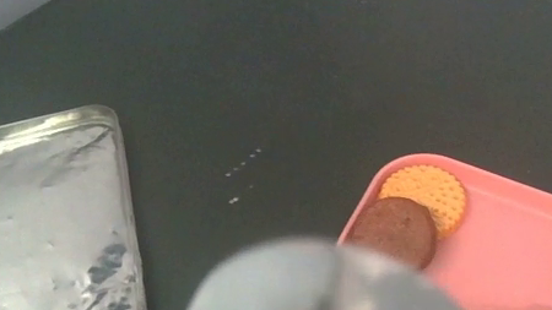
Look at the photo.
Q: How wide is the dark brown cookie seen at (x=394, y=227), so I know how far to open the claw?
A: Around 4.2 cm
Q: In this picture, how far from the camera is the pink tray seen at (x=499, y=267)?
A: Around 28.4 cm
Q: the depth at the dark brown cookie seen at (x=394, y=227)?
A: Around 27.5 cm
